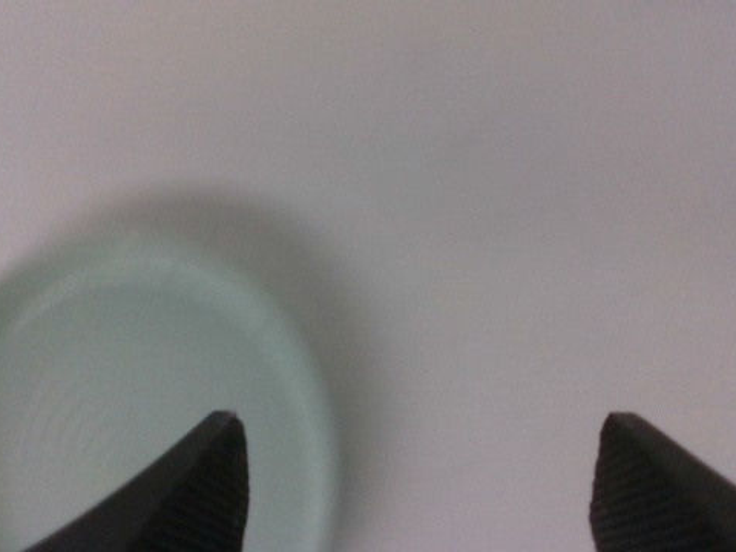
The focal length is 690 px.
**Find: distance between gripper tips and the mint green bowl at (x=123, y=400). Measure in cm.**
19.9 centimetres

